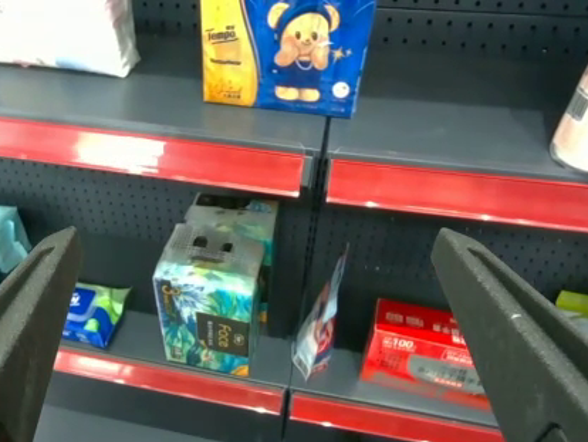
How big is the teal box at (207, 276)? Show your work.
Actual span: about 21.2 cm
Edge pixels: (200, 366), (211, 227)
Span in the image = sqrt((211 - 200)^2 + (366 - 227)^2) = 139 px
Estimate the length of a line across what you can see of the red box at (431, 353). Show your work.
Actual span: about 11.2 cm
Edge pixels: (424, 386), (441, 311)
Span in the image = sqrt((441 - 424)^2 + (386 - 311)^2) = 77 px
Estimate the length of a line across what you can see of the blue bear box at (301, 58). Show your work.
Actual span: about 15.8 cm
Edge pixels: (203, 58), (364, 58)
Span in the image = 364 - 203 = 161 px
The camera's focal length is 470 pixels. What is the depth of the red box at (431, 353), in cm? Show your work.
Depth = focal length * actual span / span in the image = 470 * 11.2 / 77 = 68.4 cm
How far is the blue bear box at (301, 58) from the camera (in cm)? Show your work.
Depth = focal length * actual span / span in the image = 470 * 15.8 / 161 = 46.1 cm
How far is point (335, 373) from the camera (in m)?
0.72
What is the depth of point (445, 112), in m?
0.50
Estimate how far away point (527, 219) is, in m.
0.42
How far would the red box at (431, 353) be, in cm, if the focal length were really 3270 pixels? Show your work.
Depth = focal length * actual span / span in the image = 3270 * 11.2 / 77 = 475.6 cm
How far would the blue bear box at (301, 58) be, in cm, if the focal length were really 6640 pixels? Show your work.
Depth = focal length * actual span / span in the image = 6640 * 15.8 / 161 = 651.6 cm
